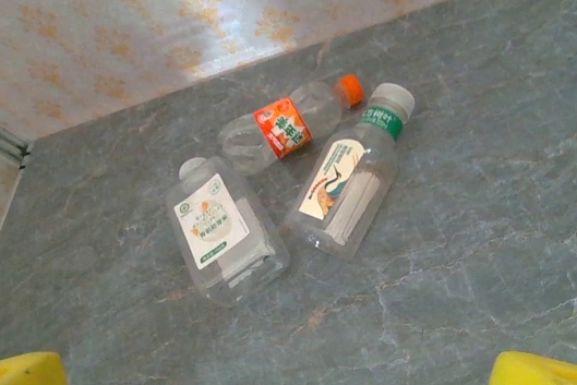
[request] If the orange cap located at (350, 89) tows the white-capped bottle located at (233, 250) behind it, which way is the pair heading in the image, left or right?
Options: right | left
[reply] right
[request] Suppose the orange cap located at (350, 89) is dragged straight away from the white-capped bottle located at (233, 250). Which way does it move in the camera's view, left or right?
Options: left | right
[reply] right
